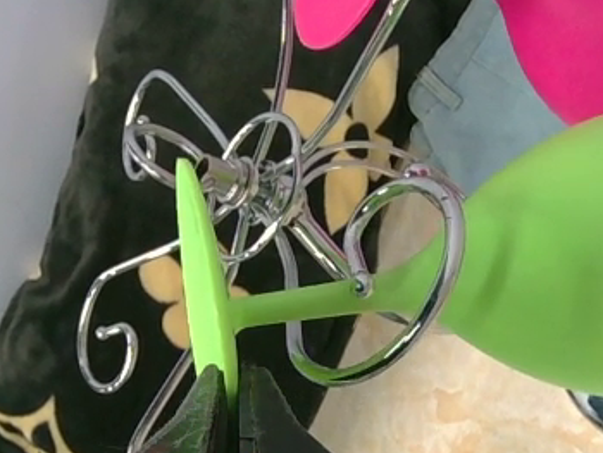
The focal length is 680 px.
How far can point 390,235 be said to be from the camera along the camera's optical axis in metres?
0.66

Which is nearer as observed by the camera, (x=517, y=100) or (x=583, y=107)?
(x=583, y=107)

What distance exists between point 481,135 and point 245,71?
7.91 inches

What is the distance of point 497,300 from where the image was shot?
0.16m

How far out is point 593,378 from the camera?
0.521ft

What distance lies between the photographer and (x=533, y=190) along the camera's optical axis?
16.0 centimetres

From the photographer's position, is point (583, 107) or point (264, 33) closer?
point (583, 107)

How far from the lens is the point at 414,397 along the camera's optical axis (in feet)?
1.91

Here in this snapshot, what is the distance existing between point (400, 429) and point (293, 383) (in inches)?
4.54

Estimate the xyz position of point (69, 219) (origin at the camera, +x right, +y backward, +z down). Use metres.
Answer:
(-0.224, -0.643, -0.007)

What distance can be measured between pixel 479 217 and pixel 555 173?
0.02 metres

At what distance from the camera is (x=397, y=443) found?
583mm

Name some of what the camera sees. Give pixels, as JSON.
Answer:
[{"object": "wine glass rack", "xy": [267, 185]}]

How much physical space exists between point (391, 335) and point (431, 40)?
10.40 inches

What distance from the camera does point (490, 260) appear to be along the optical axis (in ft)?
0.53

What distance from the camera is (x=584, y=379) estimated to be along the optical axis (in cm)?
16.1

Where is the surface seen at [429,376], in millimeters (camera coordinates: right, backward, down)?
(109, -573, 128)

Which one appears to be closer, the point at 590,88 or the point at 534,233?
the point at 534,233
